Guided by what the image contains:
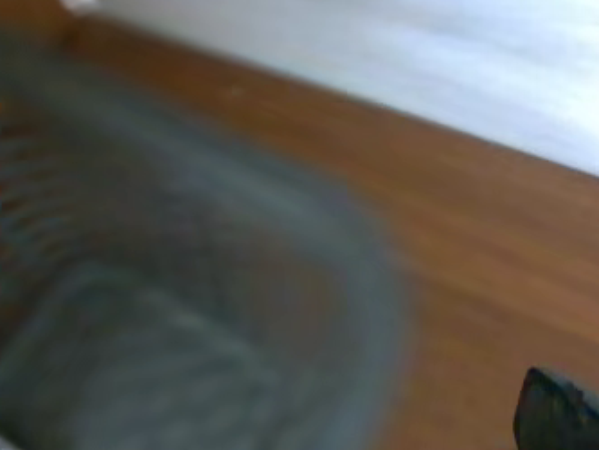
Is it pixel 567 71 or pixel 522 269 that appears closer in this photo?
pixel 567 71

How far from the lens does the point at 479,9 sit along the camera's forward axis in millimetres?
450

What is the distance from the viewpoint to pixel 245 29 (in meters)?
0.58

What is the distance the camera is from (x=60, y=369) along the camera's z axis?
47.3 centimetres

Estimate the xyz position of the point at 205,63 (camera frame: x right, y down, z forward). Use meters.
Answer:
(-0.103, -0.176, 0.625)

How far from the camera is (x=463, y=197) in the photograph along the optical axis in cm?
55.7

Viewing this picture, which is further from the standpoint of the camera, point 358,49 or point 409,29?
point 358,49

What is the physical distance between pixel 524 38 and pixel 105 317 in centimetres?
40.5

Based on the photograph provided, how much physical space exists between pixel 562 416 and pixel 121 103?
0.28 metres

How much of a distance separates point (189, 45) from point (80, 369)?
365mm

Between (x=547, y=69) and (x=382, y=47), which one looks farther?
(x=382, y=47)

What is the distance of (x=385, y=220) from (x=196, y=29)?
0.29m

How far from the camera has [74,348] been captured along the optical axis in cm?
48.0

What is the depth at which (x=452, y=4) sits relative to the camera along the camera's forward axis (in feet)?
1.49

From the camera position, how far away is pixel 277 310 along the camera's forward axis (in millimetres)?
450

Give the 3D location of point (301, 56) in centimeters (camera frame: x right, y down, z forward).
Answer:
(0.1, -16.9, 58.5)

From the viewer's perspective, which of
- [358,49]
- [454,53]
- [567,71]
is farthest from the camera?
[358,49]

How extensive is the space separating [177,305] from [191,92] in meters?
0.24

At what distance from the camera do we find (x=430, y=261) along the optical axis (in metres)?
0.53

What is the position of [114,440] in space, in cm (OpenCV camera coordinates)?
(-14.5, 16.8, 45.1)

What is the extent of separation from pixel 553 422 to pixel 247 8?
529mm

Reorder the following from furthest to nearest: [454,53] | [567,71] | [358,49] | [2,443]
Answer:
[358,49]
[454,53]
[567,71]
[2,443]

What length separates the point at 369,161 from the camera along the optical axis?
57.3 centimetres
